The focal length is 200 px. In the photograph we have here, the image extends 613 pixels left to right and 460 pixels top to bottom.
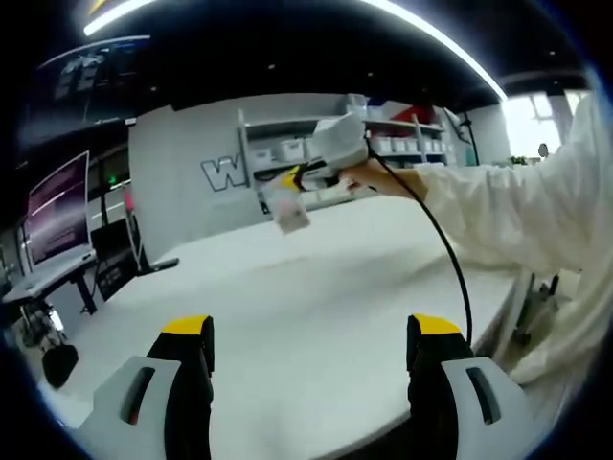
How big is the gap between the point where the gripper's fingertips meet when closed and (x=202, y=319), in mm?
64

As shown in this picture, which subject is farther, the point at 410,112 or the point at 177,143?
the point at 410,112

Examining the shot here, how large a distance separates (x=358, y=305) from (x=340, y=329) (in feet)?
0.153

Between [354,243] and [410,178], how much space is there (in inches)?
8.81

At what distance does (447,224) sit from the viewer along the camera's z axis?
0.255 metres

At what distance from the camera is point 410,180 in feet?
0.899

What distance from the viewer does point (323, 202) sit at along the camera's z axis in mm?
2610

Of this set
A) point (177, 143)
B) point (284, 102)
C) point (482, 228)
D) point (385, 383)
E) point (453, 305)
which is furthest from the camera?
point (284, 102)

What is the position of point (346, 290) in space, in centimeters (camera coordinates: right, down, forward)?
(5.0, 8.3, 26.6)

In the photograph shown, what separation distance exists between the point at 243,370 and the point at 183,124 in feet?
10.520

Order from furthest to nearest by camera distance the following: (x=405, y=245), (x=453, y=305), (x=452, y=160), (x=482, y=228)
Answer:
(x=452, y=160) > (x=405, y=245) > (x=482, y=228) > (x=453, y=305)

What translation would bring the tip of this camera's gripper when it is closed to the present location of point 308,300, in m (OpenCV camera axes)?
(0.002, 0.044, 0.137)

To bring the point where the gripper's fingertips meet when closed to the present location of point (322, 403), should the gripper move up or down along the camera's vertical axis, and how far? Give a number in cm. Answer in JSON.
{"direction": "down", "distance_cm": 7.3}

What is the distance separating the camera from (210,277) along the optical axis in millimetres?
413

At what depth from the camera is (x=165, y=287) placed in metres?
0.381

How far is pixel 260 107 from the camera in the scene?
270.0cm

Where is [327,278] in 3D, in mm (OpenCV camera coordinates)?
(28, 77, 319)

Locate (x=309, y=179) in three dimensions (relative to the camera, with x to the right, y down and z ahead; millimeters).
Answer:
(1, -86, 339)

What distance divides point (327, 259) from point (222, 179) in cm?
264.1

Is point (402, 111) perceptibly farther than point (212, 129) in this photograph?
Yes

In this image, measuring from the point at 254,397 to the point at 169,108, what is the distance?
344.3 centimetres

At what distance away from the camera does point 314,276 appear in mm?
334

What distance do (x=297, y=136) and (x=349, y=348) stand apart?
3.076m

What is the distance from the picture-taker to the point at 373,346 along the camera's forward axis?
15.5cm

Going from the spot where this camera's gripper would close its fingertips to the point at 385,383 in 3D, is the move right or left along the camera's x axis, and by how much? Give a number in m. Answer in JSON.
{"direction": "right", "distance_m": 0.059}

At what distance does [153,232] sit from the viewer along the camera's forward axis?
2135mm

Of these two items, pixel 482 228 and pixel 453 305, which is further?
pixel 482 228
